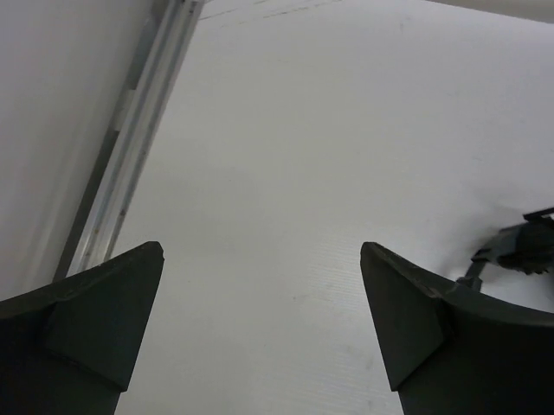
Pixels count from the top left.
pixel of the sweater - Not visible.
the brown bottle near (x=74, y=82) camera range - No brown bottle in view.
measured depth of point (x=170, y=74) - 17.9 inches.
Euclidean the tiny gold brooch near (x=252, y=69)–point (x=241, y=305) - Can't see any tiny gold brooch.
